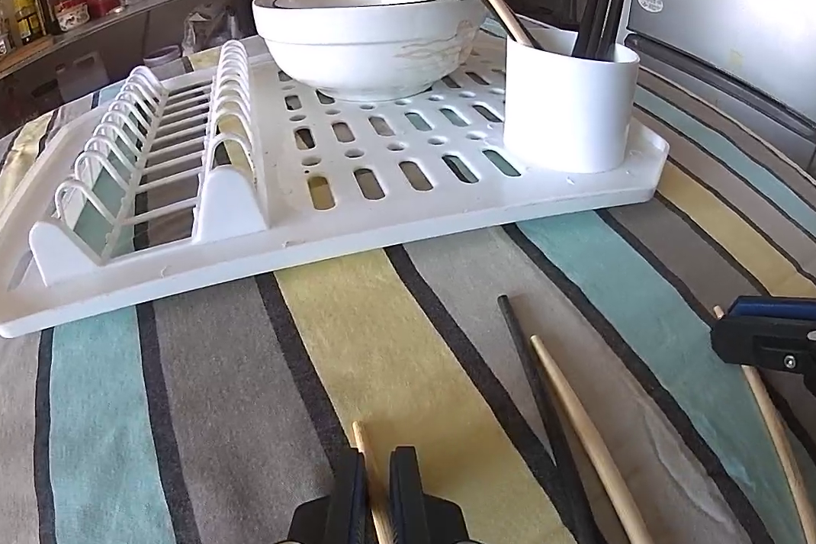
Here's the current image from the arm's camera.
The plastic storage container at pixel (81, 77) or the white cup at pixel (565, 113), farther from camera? I'd go with the plastic storage container.
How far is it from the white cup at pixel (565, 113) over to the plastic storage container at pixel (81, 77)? Roughly 146 centimetres.
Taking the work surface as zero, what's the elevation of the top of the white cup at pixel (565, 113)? Its top is 7 centimetres up.
